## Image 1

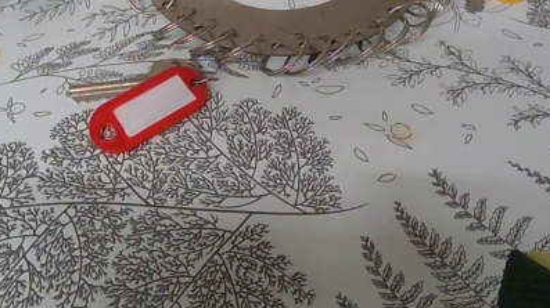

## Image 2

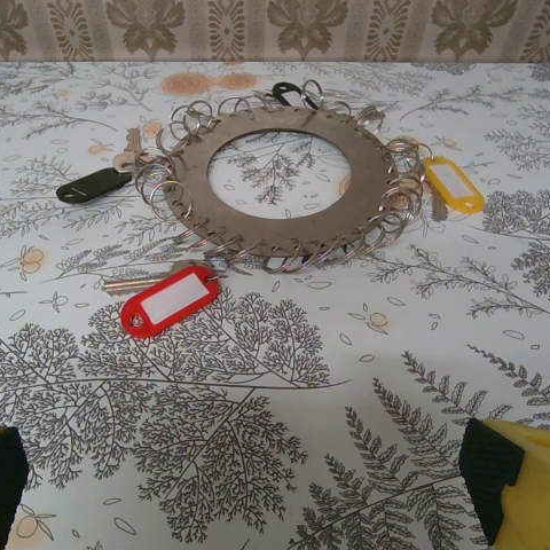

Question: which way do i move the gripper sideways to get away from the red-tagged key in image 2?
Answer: right

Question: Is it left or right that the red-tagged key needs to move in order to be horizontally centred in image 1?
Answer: right

